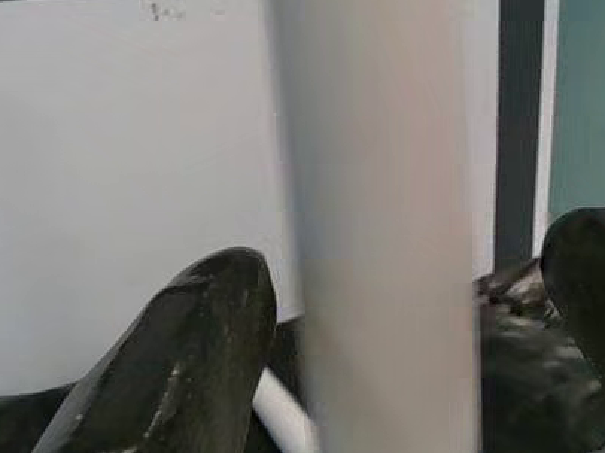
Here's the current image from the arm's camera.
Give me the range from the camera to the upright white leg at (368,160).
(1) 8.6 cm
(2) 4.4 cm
1
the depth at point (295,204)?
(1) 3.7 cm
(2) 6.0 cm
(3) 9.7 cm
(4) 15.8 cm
3
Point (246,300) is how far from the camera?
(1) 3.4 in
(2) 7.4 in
1
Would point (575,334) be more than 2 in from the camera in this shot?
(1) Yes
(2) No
1
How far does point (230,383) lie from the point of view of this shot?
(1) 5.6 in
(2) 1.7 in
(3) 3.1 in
3
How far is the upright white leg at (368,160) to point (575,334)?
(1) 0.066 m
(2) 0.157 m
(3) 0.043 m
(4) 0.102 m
3
